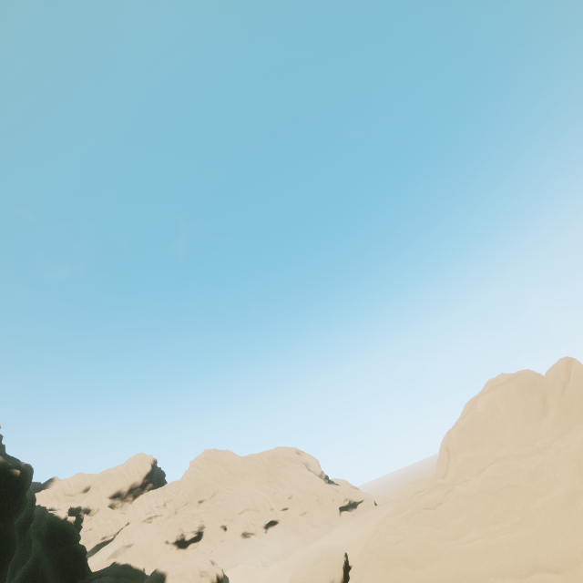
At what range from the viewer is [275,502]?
5919 centimetres

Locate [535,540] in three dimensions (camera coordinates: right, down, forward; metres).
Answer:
(9.61, 9.83, 11.50)

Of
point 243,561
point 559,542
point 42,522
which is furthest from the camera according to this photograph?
point 243,561

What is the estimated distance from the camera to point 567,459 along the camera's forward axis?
12.2 m

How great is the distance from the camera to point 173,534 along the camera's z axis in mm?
57562

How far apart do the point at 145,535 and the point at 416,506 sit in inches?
2667

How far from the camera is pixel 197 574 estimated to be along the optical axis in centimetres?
2631

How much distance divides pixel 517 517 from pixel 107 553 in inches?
2905

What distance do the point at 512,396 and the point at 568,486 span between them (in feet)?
18.4

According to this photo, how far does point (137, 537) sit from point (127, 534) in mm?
2157

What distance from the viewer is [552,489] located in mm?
12172

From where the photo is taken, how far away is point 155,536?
195 ft

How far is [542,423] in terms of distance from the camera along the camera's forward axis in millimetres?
15062

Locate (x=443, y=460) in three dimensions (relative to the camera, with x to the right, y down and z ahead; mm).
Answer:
(9699, 10806, 18641)

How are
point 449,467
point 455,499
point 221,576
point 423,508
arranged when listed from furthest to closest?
1. point 221,576
2. point 449,467
3. point 423,508
4. point 455,499

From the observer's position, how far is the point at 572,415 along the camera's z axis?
46.1ft

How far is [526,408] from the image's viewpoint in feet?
53.1

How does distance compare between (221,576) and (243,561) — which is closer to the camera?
(221,576)

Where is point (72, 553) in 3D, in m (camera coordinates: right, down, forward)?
(-27.83, 33.27, 37.03)

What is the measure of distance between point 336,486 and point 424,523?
62606 mm

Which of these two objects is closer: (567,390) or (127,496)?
(567,390)

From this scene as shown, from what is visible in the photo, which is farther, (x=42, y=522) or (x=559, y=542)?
(x=42, y=522)

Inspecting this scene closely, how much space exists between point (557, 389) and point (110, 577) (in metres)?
48.4
